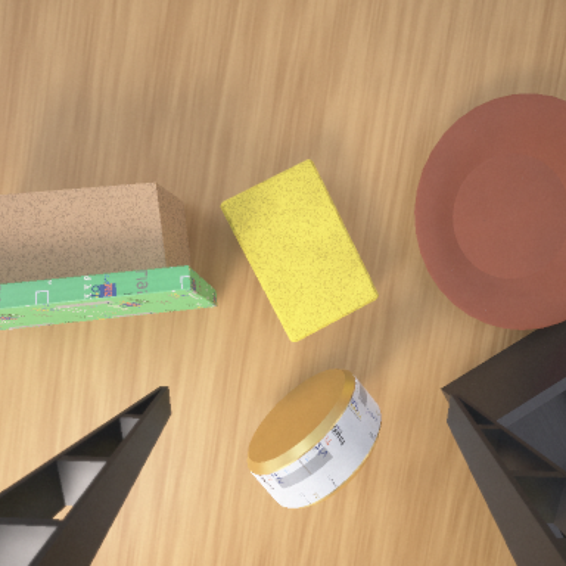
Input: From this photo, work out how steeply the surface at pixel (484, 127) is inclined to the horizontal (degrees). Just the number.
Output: 27
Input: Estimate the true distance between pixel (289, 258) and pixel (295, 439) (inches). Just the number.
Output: 4
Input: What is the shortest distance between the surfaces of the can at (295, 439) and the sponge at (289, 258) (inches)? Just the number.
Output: 1
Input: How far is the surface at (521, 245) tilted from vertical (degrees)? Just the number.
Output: 90
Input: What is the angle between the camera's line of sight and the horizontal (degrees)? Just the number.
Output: 86
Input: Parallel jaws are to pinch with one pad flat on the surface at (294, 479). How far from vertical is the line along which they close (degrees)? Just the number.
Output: 23
